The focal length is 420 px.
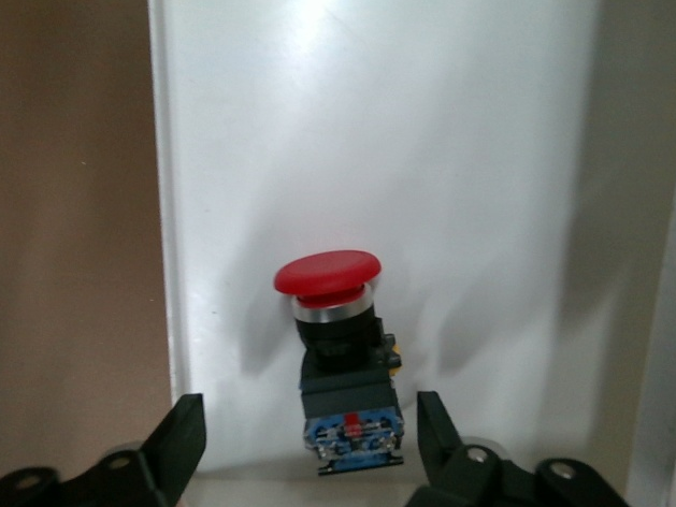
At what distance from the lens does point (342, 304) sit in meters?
0.211

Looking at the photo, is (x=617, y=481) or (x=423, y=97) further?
(x=617, y=481)

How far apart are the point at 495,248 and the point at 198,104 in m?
0.194

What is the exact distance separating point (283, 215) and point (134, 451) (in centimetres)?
16.1

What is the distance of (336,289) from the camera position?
21.2cm

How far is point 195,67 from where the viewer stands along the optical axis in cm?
24.3

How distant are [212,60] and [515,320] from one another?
23.6cm

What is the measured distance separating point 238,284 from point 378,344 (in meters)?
0.097

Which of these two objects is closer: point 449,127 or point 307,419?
point 307,419

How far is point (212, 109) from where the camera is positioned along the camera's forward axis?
0.805ft

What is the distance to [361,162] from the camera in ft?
0.796

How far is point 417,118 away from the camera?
0.236m

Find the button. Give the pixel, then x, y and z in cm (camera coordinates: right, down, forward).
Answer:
(332, 343), at (-0.3, 4.6, 21.4)

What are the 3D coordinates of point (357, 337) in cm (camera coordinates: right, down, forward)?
(1.0, 4.4, 21.5)

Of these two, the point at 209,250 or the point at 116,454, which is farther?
the point at 209,250

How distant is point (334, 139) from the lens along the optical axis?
242 mm

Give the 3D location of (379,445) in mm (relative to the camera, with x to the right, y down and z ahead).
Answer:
(22, 100, 215)

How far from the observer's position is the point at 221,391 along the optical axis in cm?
27.5
